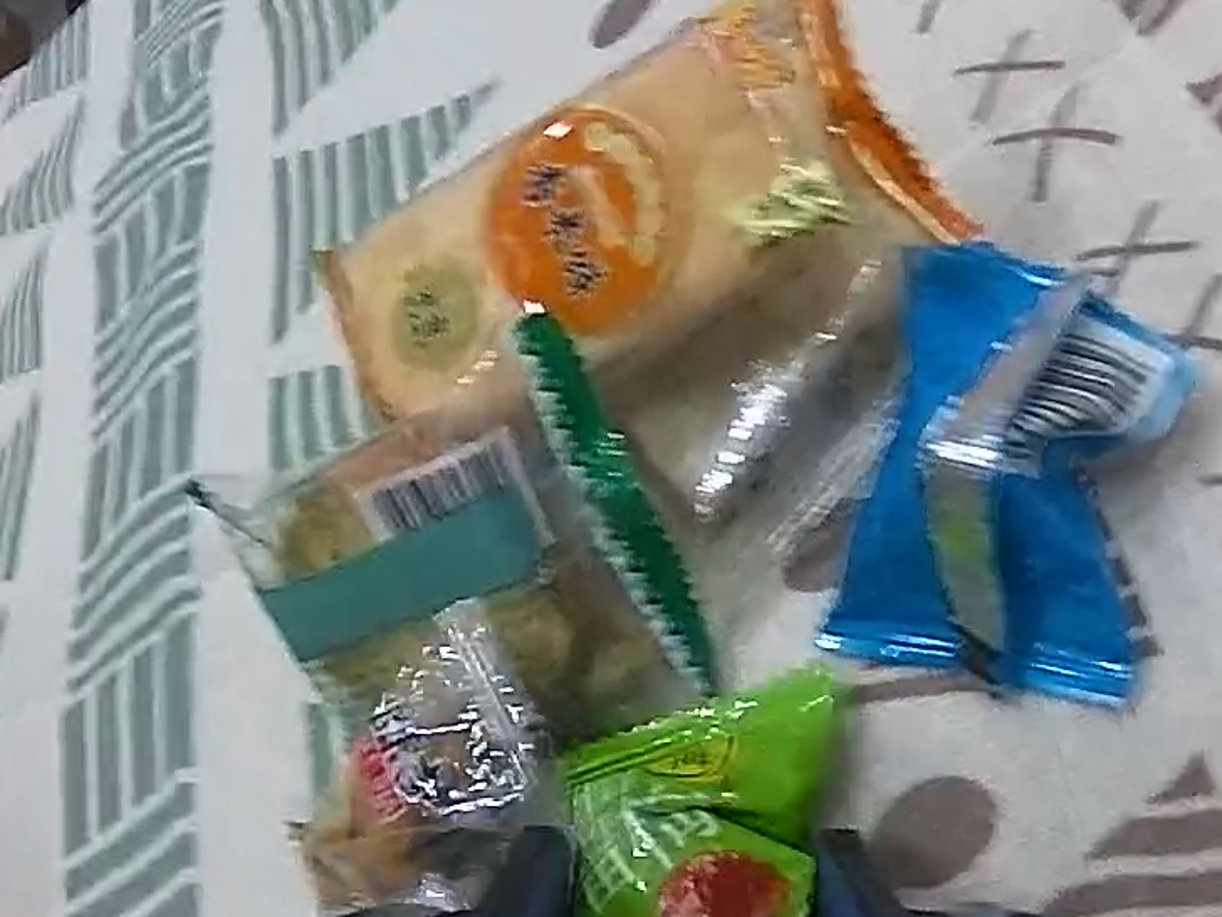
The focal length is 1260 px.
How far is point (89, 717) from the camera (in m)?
0.265
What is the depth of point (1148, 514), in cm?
15.9
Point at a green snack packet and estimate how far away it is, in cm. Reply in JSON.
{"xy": [690, 813], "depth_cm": 13.7}
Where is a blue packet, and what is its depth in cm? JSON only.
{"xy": [979, 539], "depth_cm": 14.9}
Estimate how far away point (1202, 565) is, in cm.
15.3
